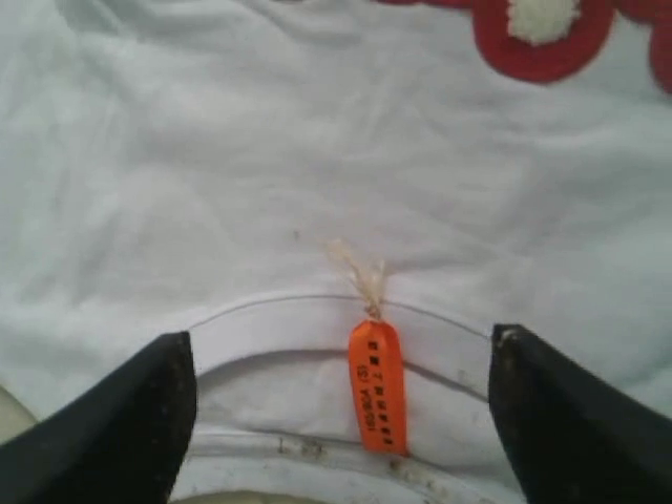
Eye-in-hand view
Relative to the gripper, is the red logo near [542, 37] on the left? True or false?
False
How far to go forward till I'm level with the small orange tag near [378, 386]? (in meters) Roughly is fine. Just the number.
0.04
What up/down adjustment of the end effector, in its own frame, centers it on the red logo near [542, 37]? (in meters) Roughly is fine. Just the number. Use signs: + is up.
0.07
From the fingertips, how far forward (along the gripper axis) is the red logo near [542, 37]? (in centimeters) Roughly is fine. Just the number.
7
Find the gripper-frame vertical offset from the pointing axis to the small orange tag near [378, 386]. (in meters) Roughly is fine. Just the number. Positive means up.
-0.04
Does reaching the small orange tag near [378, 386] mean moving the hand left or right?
right
